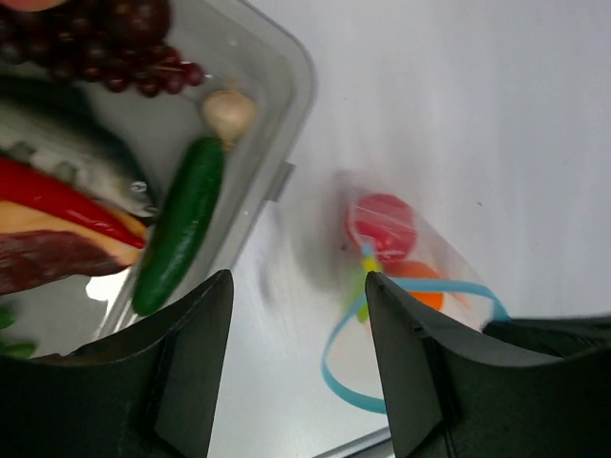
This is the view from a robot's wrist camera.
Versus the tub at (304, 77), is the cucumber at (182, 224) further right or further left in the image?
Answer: Left.
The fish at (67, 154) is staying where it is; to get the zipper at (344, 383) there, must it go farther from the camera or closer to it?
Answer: Closer.
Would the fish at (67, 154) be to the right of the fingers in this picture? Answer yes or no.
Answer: No.
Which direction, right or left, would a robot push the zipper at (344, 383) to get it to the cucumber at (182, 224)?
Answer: Left.
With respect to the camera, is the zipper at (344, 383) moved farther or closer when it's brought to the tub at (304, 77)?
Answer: Closer.
